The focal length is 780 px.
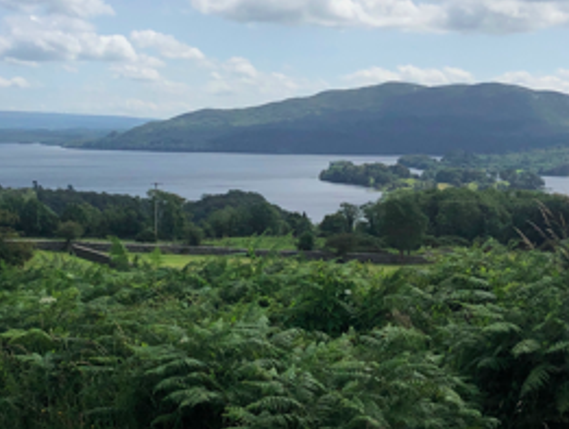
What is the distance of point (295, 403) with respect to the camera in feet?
18.4

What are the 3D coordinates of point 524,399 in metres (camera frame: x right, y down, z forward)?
(1.79, 1.40, 6.53)

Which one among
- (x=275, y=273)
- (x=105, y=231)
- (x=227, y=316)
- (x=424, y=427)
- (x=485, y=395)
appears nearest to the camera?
(x=424, y=427)

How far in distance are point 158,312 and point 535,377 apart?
12.2 feet

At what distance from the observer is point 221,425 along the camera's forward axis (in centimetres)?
625

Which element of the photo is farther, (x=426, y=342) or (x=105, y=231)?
(x=105, y=231)

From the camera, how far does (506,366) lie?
6670mm

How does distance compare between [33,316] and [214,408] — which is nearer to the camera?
[214,408]

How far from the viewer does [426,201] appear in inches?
2445

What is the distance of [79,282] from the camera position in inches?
397

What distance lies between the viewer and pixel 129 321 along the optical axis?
25.3 feet

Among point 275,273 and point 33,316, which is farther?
point 275,273

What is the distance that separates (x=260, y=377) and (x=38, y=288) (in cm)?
542

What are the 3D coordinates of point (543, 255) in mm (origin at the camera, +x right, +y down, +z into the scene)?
(2836, 433, 9388)

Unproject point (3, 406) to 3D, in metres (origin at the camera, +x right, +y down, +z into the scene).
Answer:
(-2.59, 1.76, 7.07)

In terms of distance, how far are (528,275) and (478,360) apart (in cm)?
242

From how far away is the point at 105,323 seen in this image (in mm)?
7707

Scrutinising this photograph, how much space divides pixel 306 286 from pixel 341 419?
4.16m

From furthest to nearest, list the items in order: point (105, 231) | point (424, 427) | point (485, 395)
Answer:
point (105, 231), point (485, 395), point (424, 427)

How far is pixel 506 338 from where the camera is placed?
675 cm

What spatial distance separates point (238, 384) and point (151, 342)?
1532 millimetres

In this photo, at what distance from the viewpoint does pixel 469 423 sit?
5.99 m

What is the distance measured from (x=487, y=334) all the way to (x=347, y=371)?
1.42m
